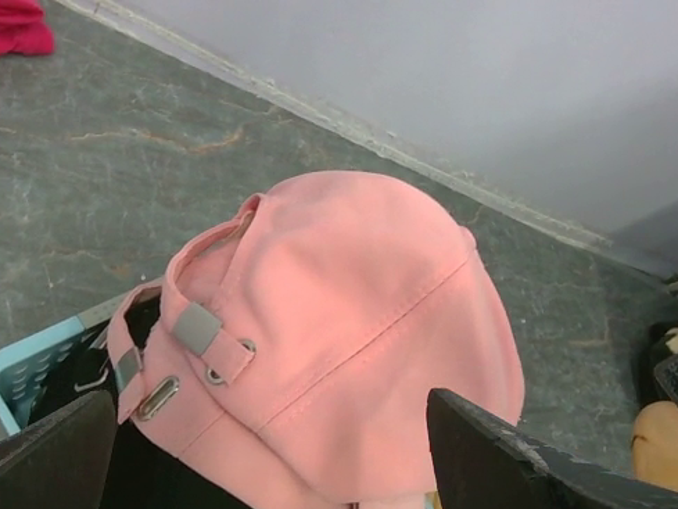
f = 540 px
Best lateral move for the gripper to clear the basket at <15, 371>: right.
The photo shows the pink cap at <340, 301>, relative to the basket at <15, 371>, on the right.
